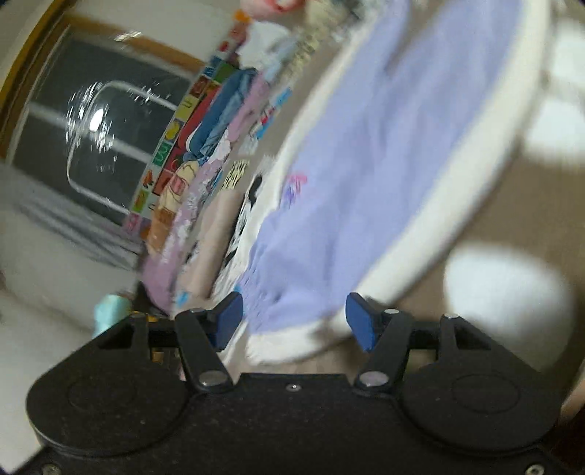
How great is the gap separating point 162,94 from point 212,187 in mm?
919

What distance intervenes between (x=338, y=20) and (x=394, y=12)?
39.7 centimetres

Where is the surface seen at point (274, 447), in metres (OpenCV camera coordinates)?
(-0.004, 0.040, 0.041)

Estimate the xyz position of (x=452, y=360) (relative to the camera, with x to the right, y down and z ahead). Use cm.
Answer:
(4.3, 3.4, 5.9)

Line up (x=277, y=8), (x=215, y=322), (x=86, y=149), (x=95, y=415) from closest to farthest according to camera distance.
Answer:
(x=95, y=415) → (x=215, y=322) → (x=277, y=8) → (x=86, y=149)

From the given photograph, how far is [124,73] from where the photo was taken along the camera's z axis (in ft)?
4.486

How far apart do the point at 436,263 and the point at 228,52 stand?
1932 mm

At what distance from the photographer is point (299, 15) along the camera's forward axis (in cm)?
85.2

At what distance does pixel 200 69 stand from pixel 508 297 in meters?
1.986

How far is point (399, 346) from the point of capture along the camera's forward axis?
7.2 cm

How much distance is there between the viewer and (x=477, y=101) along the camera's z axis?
0.130 meters

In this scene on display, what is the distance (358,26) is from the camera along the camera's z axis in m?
0.413

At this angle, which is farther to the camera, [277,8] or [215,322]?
[277,8]

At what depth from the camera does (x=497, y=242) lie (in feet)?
0.331

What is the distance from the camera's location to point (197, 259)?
20.63 inches

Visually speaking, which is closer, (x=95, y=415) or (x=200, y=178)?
(x=95, y=415)

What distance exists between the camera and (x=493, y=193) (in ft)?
0.366

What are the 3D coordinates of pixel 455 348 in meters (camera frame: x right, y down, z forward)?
(0.048, 0.033, 0.065)

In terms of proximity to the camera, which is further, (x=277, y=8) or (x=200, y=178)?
(x=200, y=178)

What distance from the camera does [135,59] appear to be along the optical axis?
1.377m

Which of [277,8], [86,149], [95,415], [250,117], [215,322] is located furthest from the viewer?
[86,149]

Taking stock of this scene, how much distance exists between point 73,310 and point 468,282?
2411 mm

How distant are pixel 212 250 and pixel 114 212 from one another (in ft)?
4.883
